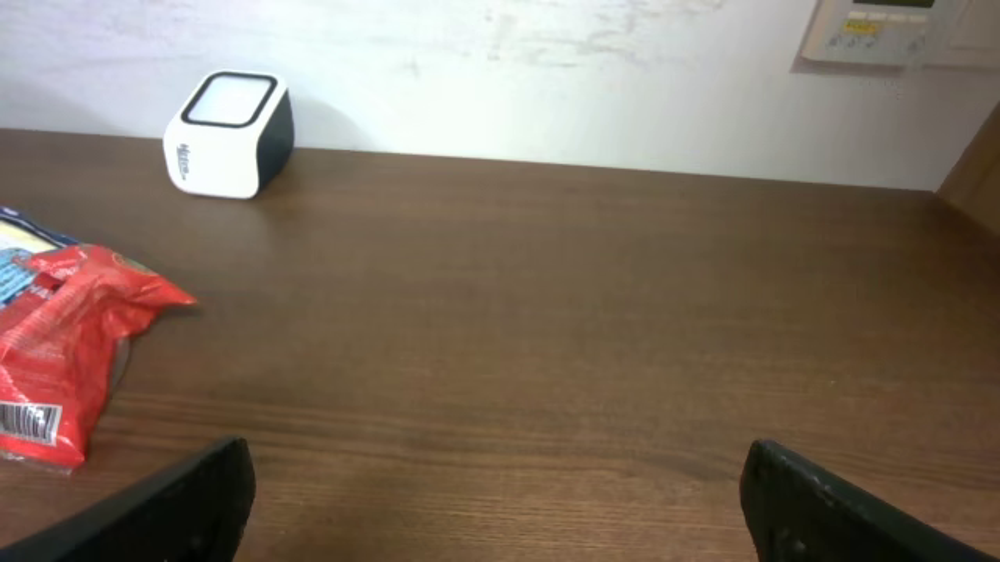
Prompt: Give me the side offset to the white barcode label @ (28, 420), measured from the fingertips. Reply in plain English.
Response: The lateral move that lines the hand up with the white barcode label @ (28, 420) is 23.2 centimetres to the left.

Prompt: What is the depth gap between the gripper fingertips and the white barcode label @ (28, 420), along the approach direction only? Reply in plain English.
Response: Along where the gripper points, the separation between its tips and the white barcode label @ (28, 420) is 12.4 centimetres.

